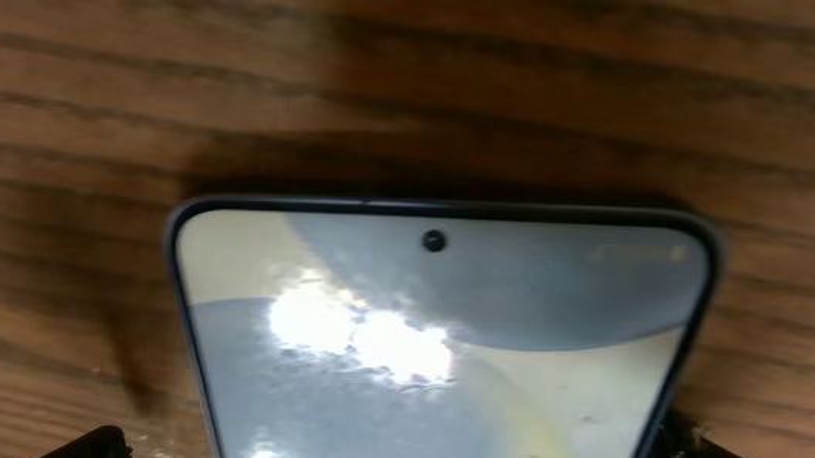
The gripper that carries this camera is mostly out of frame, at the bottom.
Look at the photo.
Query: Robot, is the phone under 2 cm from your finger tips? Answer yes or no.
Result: No.
